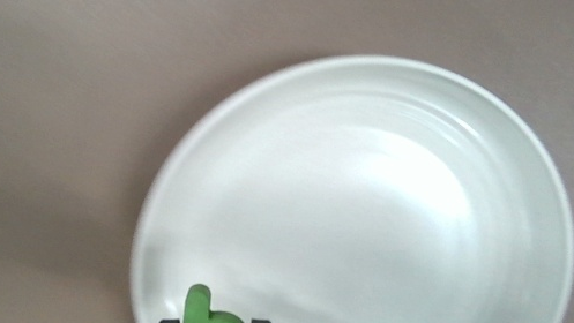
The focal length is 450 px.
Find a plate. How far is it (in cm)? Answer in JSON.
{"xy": [363, 202], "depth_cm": 21.2}
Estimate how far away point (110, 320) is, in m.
0.224
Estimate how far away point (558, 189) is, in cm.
19.3
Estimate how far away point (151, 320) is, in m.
0.205
